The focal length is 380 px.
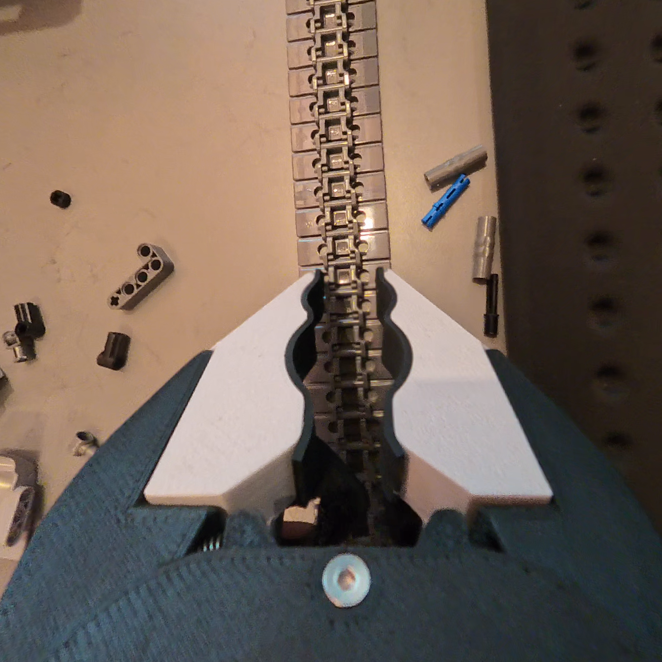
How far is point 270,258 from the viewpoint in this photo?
16.4 centimetres

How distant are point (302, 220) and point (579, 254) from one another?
105 millimetres

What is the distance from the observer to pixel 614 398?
0.120m

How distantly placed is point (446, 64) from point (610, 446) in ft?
0.509

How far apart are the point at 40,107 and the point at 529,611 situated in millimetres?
258

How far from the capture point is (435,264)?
5.96 inches

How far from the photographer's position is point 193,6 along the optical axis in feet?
0.562

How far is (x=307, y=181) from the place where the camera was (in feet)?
0.530

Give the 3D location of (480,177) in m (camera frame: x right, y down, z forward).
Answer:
(0.060, -0.062, 0.147)

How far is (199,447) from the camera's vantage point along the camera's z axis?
7.3cm

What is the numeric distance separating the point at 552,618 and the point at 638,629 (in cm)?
1.2

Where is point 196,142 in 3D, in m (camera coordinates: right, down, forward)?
(-0.060, -0.085, 0.171)

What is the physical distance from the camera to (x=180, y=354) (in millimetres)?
173

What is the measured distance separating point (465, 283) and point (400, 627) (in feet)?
0.409

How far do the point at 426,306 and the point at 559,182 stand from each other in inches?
2.64

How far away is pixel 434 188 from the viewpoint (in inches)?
5.95

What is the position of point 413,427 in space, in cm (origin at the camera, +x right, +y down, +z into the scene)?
(1.6, 1.8, 7.5)

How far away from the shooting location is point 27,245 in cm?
18.8
